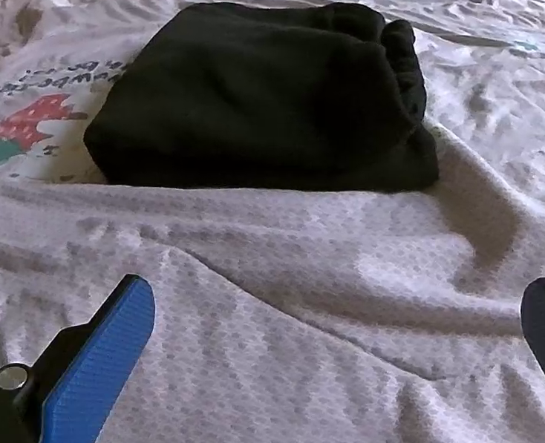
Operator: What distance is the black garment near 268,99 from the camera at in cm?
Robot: 24.6 cm.
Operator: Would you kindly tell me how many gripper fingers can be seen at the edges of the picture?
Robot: Two gripper fingers.
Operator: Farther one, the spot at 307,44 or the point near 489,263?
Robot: The spot at 307,44.
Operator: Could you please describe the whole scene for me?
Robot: A folded black cloth item lies on a wrinkled, textured greyish fabric. Behind it is a paler fabric with a printed pattern that includes red and green at the left. Parts of a gripper, one with a blue surface, show at the left and right edges.
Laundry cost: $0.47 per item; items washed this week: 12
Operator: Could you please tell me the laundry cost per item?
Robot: The laundry cost is $0.47 per item.
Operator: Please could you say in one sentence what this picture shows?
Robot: The picture shows a folded black piece of cloth resting on rumpled greyish fabric, with gripper fingers at the sides.
